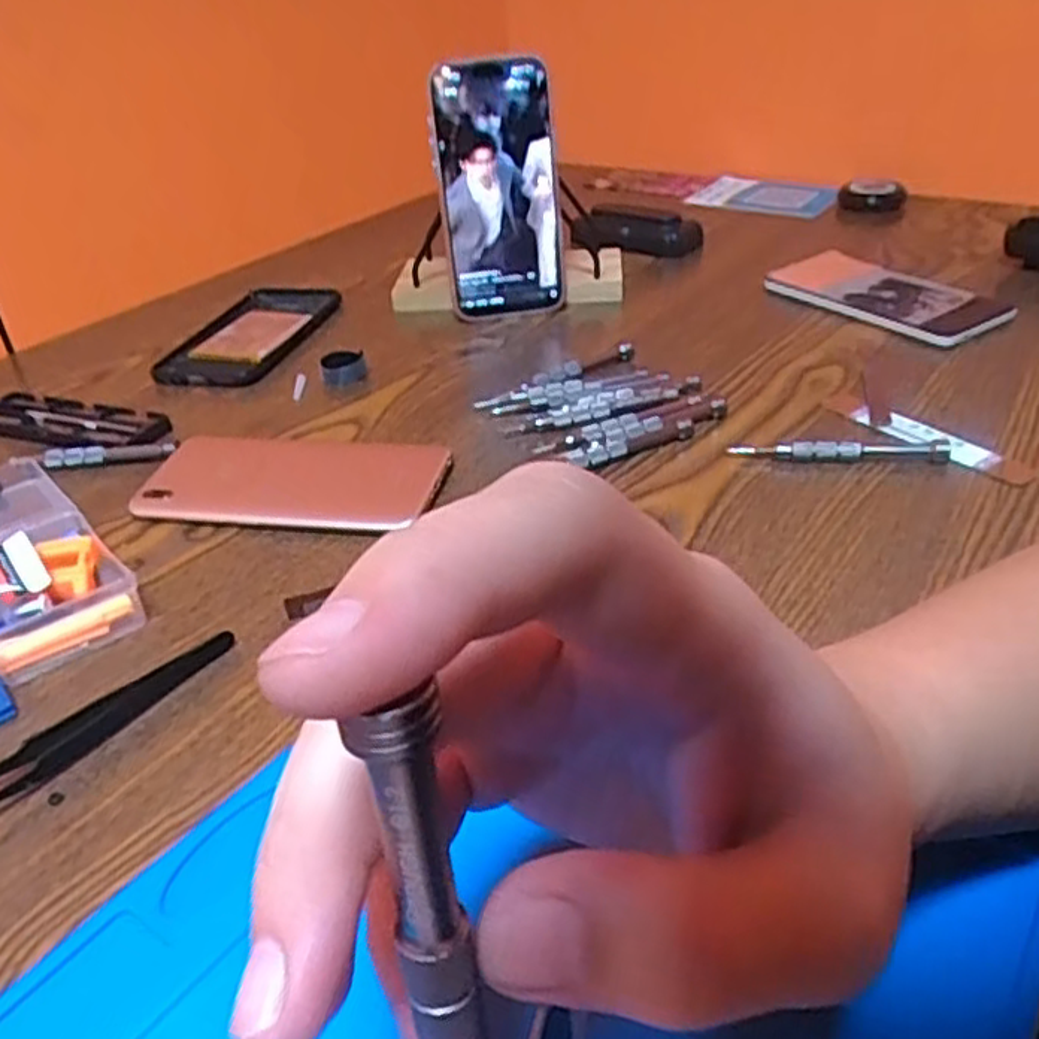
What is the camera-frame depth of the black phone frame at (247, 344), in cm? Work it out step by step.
Opposite edges: (152, 376), (341, 296)
Physical size parallel to the image plane ≈ 14.8 cm
Size in the image = √((341 − 152)² + (376 − 296)²) = 205 px
Focal length ≈ 910 px
Distance = focal length × physical size / size in the image = 910 × 14.8 / 205 = 65.7 cm
